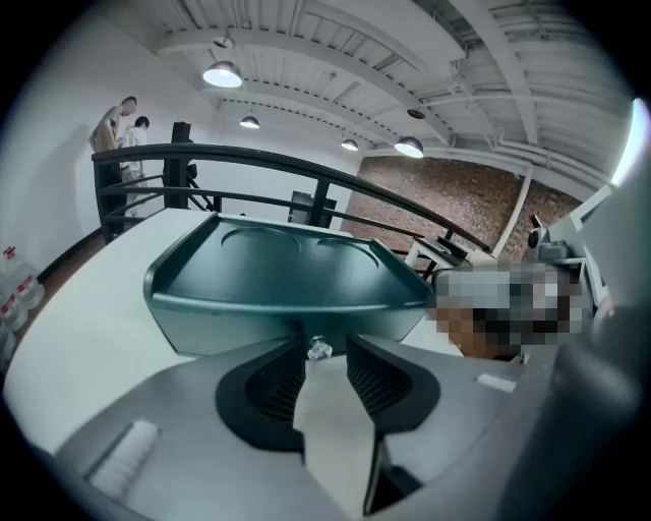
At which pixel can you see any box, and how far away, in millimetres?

(285,276), 121 millimeters

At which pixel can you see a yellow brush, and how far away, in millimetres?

Not found.

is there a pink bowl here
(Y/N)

N.

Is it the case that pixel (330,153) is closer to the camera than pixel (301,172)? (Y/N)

N.

